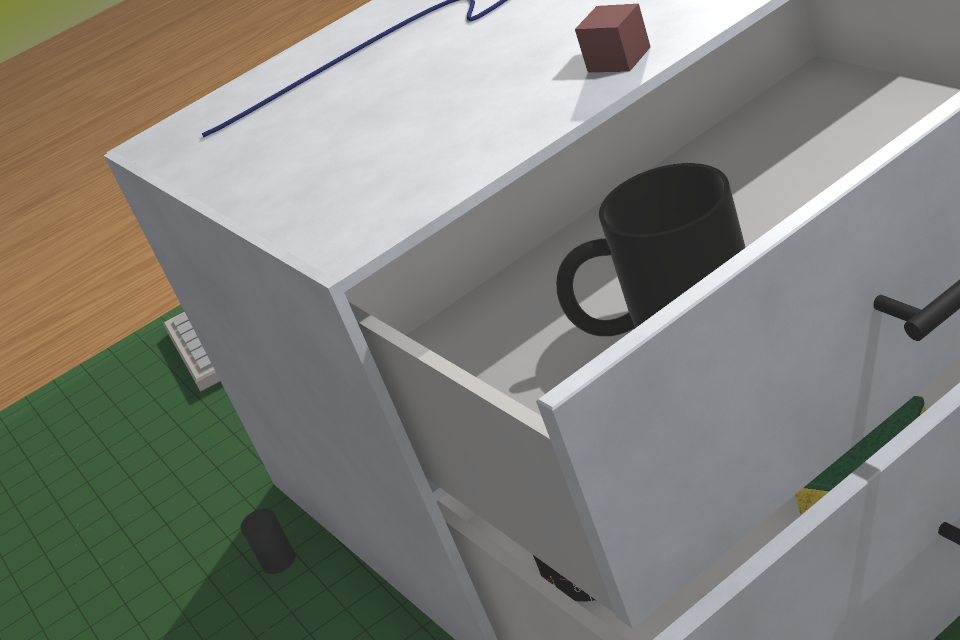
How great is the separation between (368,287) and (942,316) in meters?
0.379

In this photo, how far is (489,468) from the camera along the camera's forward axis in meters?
0.743

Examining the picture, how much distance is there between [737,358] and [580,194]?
0.357 meters

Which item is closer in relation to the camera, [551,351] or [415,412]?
[415,412]

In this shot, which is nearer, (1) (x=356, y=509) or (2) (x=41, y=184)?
(1) (x=356, y=509)

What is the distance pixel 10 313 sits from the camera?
3466mm

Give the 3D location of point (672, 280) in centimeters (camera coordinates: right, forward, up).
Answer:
(10.6, 80.8, 2.2)

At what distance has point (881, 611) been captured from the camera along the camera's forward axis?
0.787 m

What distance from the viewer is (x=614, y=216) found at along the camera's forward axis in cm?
84.7

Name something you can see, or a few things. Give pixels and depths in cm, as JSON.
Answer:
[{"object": "mug", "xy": [661, 254], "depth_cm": 79.9}]

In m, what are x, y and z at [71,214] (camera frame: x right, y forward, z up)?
(-1.068, 3.829, 0.276)

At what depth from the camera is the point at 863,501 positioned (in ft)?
2.451

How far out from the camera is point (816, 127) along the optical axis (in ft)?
3.354

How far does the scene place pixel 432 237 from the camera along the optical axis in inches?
37.72

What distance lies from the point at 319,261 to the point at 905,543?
1.136 ft

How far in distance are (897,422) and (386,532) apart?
13.09 inches

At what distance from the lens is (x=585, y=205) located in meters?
1.024

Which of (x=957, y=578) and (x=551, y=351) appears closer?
(x=957, y=578)
